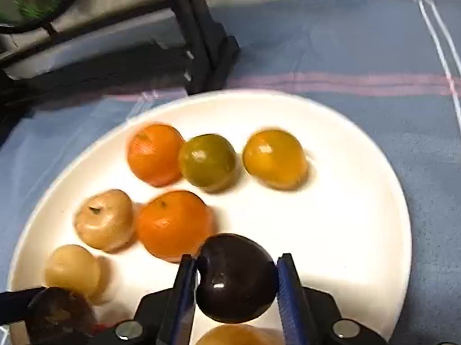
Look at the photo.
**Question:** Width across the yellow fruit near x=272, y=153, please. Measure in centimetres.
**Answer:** 4.3 cm

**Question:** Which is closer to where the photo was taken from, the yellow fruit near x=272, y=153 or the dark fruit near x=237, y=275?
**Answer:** the dark fruit

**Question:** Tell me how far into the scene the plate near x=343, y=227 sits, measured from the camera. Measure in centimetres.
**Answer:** 18.3 cm

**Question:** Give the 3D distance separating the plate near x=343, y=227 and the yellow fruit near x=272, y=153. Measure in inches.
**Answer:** 2.4 in

